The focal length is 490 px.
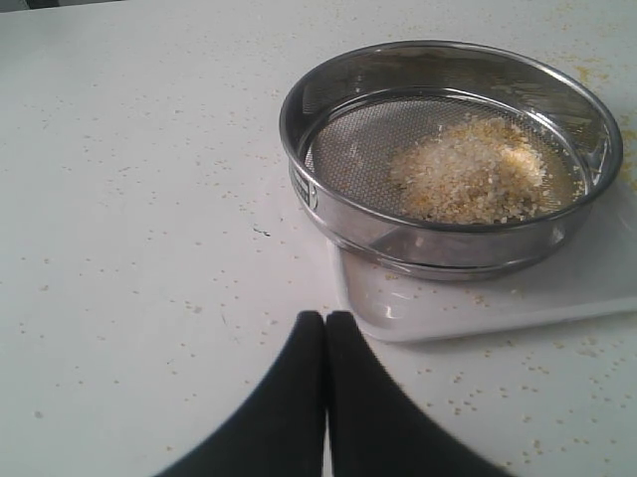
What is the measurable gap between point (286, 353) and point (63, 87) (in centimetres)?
48.5

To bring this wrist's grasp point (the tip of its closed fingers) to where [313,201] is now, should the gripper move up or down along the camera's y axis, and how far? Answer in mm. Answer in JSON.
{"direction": "up", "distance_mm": 41}

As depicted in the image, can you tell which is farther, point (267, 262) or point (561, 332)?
point (267, 262)

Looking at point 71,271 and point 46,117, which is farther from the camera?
point 46,117

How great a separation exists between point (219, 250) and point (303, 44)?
11.58 inches

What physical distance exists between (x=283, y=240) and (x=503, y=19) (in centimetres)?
38.0

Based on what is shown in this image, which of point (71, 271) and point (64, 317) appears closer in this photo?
point (64, 317)

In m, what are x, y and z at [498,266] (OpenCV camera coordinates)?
(0.098, 0.027, 0.267)

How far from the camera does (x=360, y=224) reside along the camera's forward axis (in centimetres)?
26.7

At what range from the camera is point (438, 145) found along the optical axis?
0.342m

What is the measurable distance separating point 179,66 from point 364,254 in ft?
1.069

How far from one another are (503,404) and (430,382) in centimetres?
3.5

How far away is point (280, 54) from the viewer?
0.508m

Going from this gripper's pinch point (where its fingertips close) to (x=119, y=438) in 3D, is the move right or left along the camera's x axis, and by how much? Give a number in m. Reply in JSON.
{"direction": "left", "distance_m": 0.095}

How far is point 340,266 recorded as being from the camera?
0.297 meters

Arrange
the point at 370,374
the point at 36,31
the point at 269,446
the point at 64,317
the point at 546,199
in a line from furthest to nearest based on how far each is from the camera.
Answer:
the point at 36,31, the point at 546,199, the point at 64,317, the point at 370,374, the point at 269,446

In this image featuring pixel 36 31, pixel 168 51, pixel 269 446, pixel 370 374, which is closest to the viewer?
pixel 269 446

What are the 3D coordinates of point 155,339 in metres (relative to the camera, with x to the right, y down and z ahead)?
(-0.089, 0.068, 0.272)

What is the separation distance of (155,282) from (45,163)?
0.575ft

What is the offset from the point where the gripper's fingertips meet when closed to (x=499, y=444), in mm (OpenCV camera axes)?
(81, 72, 106)

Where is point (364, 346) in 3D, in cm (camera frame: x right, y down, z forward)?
(0.9, 2.6, 9.8)

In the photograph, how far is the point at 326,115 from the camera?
37.5 centimetres

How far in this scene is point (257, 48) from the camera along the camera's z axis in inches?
20.51

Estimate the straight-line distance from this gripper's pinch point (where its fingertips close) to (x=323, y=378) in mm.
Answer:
31

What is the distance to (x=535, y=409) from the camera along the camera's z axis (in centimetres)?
23.6

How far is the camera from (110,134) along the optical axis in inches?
16.64

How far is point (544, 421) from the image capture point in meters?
0.231
